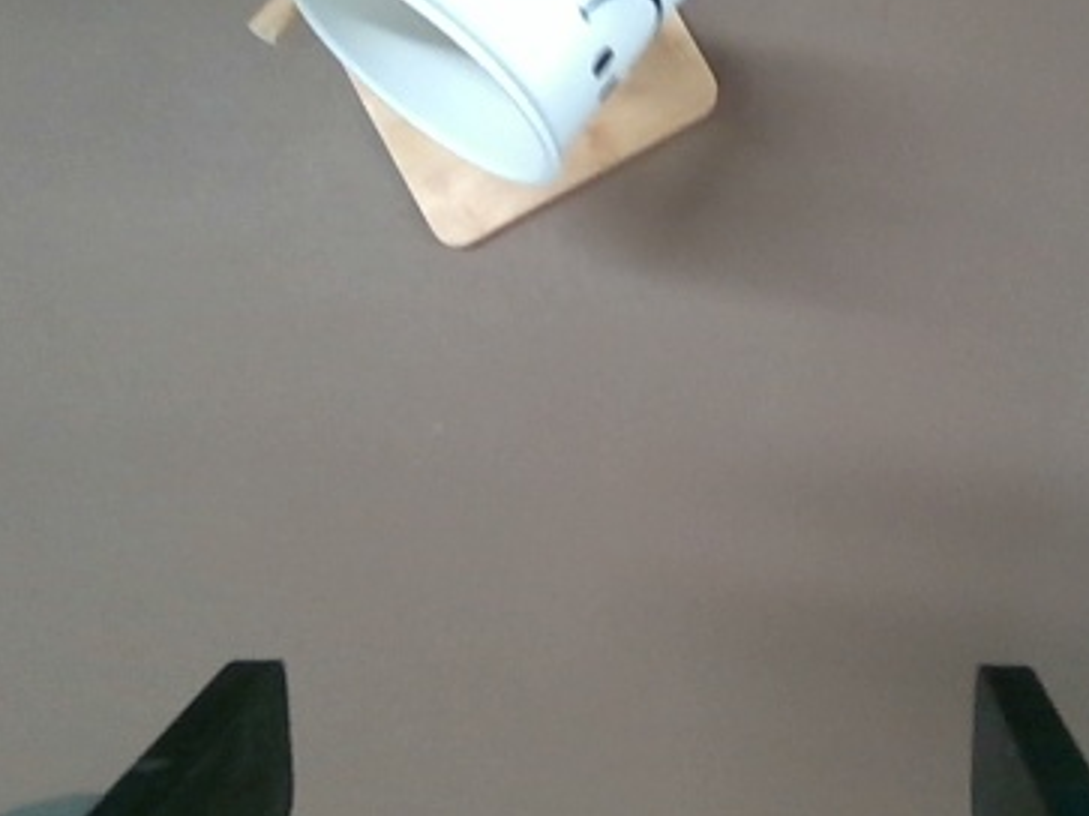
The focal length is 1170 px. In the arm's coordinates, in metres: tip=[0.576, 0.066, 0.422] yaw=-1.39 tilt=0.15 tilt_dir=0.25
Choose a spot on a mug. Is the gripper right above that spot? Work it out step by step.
Mug: pixel (493, 28)
Where the gripper would land: (697, 460)
Offset right in the picture ≈ -0.043 m
Offset up in the picture ≈ 0.136 m
Picture right, in the arm's axes = (cos(yaw), sin(yaw)) = (cos(-1.39), sin(-1.39)) = (0.180, -0.984)
Picture up, in the arm's axes = (-sin(yaw), cos(yaw)) = (0.984, 0.180)
Move = offset right · picture right + offset up · picture up = -0.043 · (0.180, -0.984) + 0.136 · (0.984, 0.180) = (0.126, 0.067) m
Target = tip + move = (0.576, 0.066) + (0.126, 0.067) = (0.702, 0.133) m
Length of the move = √(0.126² + 0.067²) = 0.143 m
Lined up (within 0.02 m)? 0.143 ≥ 0.02, so no
